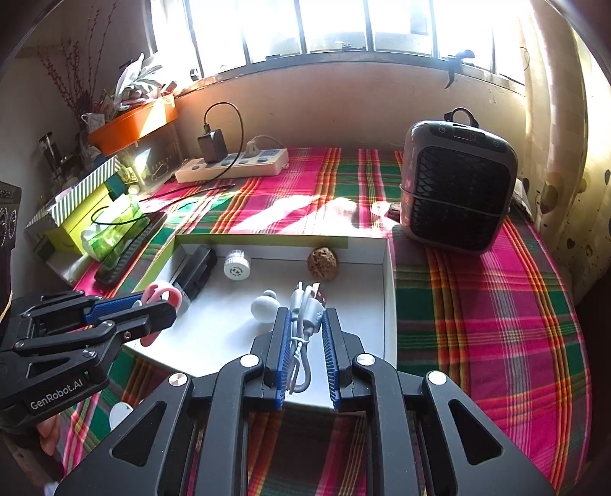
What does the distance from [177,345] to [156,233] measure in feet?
0.726

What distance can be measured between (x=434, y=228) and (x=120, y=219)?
1.548ft

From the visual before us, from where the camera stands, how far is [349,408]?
6.7cm

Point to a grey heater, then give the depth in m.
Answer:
(458, 194), 0.174 m

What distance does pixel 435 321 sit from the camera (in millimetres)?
175

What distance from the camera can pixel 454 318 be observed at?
172 millimetres

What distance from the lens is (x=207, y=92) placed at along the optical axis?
0.456 metres

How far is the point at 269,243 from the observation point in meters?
0.233

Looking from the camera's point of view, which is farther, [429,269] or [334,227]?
[334,227]

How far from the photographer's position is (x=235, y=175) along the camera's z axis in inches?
16.34

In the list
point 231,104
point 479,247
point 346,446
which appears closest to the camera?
point 346,446

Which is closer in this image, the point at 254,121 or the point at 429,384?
the point at 429,384

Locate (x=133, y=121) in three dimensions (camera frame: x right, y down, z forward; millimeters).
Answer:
(-382, -304, 360)

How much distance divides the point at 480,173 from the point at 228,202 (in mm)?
337

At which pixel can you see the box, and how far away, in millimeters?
(390, 290), 175 millimeters

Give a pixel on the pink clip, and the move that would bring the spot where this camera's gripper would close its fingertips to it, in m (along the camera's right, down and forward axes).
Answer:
[162, 296], offset (-0.091, -0.011, 0.000)

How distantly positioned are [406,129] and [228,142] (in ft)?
1.414

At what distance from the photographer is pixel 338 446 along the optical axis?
0.120 m

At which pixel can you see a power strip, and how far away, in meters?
(233,163), 0.401 meters

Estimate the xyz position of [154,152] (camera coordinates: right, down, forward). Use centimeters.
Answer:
(-38.5, -26.8, 47.8)

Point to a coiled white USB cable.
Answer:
(304, 317)

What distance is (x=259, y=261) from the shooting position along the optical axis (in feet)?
0.817
